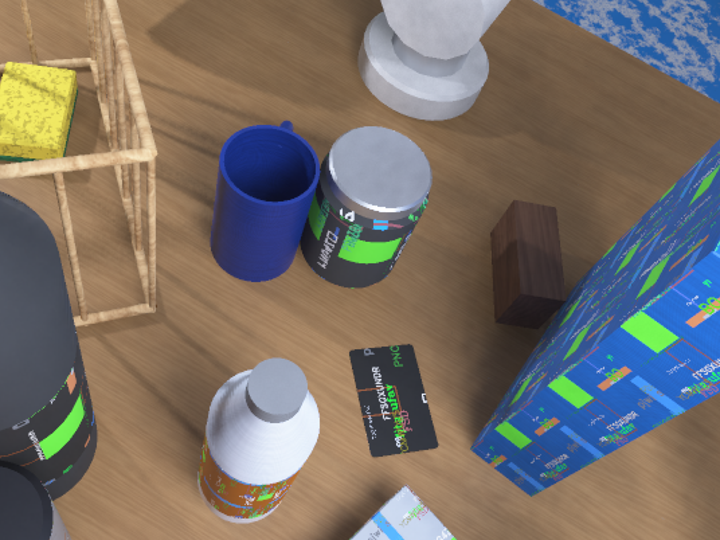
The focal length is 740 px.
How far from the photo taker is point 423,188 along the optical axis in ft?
1.751

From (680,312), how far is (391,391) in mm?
265

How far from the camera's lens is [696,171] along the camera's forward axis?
0.496 metres

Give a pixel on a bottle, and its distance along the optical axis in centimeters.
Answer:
[257,441], 38.4 centimeters

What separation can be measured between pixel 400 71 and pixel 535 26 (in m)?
0.228

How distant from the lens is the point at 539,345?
23.93 inches

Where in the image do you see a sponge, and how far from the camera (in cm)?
(32, 113), 59.4 cm

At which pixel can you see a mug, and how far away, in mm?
[251,223], 523 mm

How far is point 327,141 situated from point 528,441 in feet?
1.078

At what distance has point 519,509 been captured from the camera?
551mm

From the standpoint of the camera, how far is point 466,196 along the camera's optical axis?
691 millimetres

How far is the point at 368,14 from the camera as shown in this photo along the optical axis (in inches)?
30.92

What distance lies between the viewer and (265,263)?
57.2 cm

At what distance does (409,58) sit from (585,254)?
0.246 m

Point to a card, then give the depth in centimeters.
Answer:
(392, 400), 57.0 centimeters

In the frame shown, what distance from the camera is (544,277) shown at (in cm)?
59.7

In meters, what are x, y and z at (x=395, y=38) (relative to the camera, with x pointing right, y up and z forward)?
(0.034, 0.222, 0.710)

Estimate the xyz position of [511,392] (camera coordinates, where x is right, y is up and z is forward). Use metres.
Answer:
(0.116, -0.094, 0.571)
